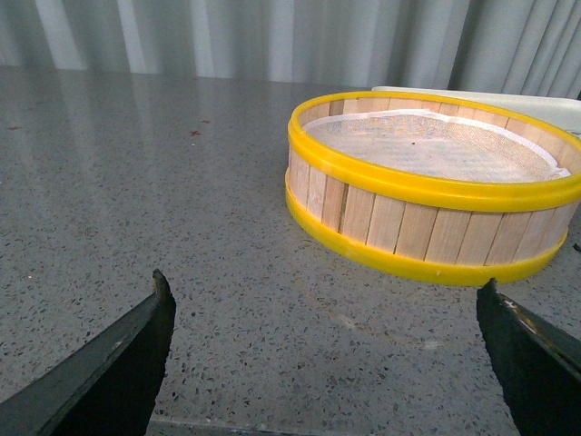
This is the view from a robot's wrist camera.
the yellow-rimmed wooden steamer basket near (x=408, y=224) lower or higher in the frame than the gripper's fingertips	higher
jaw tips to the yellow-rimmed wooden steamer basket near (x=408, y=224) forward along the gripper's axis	10 centimeters
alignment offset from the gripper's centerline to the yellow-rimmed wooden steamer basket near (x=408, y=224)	6 centimeters right, 4 centimeters down
